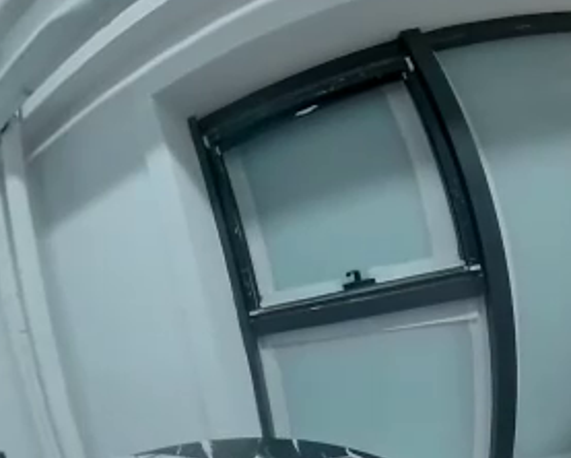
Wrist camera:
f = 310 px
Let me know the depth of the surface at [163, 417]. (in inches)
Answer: About 36 inches.
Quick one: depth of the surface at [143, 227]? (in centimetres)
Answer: Its depth is about 102 centimetres.
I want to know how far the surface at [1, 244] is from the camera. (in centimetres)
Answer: It's roughly 93 centimetres from the lens.
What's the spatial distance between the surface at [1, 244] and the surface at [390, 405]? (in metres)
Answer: roughly 1.69 metres
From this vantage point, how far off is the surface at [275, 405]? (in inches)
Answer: Its depth is about 46 inches.
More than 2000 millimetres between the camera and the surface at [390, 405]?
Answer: Nope
